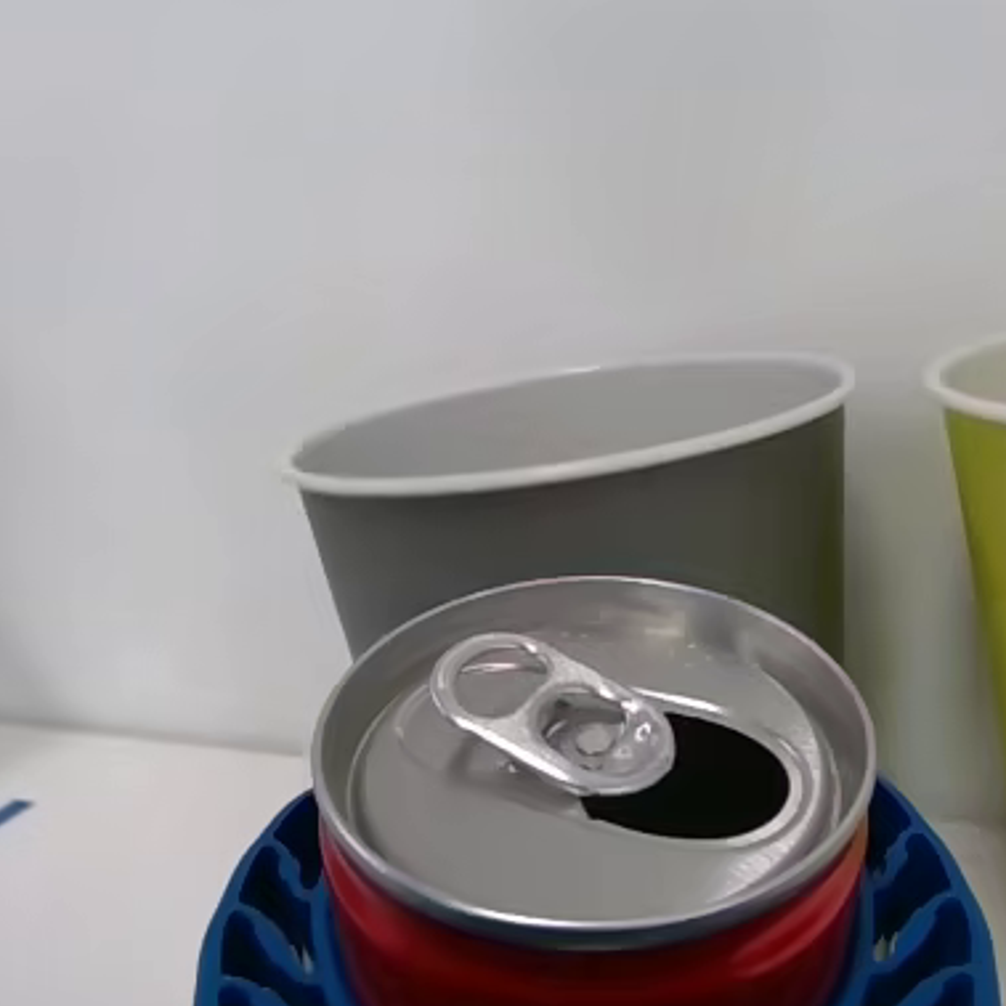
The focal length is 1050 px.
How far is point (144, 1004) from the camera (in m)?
0.425
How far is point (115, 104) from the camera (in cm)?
54.8
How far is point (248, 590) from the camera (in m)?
0.607
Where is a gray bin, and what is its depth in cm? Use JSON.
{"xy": [747, 479], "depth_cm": 29.6}
